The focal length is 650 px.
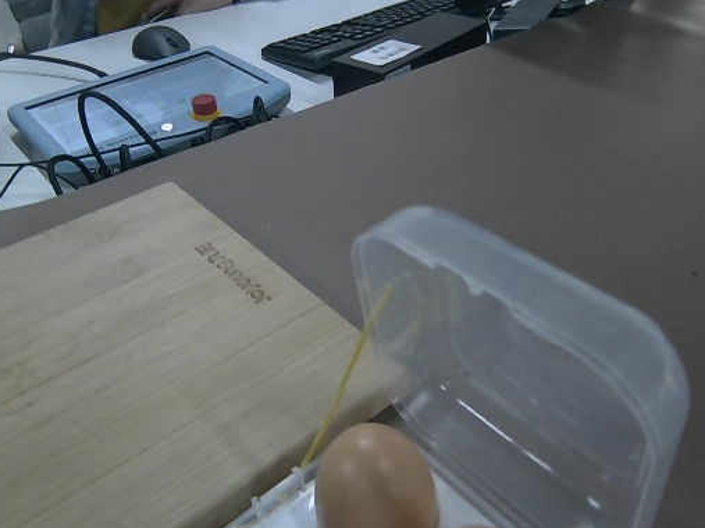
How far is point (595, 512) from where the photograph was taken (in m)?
0.222

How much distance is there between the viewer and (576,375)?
219 millimetres

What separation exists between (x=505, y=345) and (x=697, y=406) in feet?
0.448

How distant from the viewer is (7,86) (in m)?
0.950

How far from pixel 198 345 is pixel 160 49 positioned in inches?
31.20

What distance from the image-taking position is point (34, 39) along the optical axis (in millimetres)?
1543

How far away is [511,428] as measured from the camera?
0.243 meters

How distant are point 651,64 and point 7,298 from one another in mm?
605

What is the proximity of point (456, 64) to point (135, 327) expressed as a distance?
45.7 centimetres

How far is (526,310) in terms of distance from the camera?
159 millimetres

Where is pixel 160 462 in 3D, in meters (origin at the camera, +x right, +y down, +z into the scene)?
(-0.082, 0.085, 0.278)

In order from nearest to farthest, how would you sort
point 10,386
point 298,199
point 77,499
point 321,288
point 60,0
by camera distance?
point 77,499, point 10,386, point 321,288, point 298,199, point 60,0

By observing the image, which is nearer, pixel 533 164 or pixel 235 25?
pixel 533 164

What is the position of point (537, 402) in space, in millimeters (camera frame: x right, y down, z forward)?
(66, 49, 233)

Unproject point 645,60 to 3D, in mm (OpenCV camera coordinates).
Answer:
(296, -205, 652)

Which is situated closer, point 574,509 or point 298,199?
point 574,509

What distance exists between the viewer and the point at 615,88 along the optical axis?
0.599 m

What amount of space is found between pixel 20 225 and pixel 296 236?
19.8 cm

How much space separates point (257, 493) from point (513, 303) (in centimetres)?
16.1

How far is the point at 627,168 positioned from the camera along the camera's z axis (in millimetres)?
484

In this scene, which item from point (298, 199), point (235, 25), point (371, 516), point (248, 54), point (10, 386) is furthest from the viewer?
point (235, 25)

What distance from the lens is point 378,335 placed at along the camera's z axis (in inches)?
9.41
